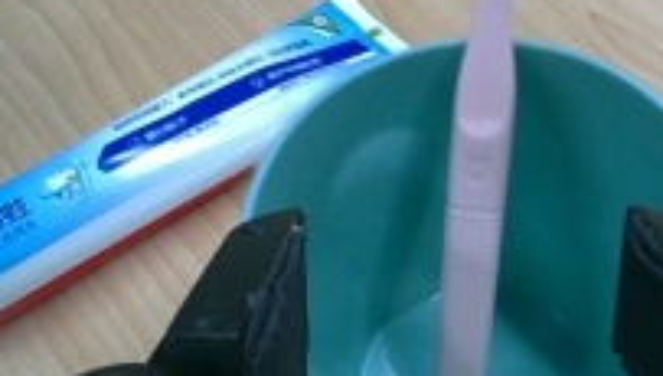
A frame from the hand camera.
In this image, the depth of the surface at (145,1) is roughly 331 mm.
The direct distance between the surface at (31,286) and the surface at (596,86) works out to 182 mm.
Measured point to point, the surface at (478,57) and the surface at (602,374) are 100 mm apart.
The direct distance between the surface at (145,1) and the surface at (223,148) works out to 119 mm.
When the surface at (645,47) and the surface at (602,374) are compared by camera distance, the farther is the surface at (645,47).
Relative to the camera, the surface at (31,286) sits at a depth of 233 mm.
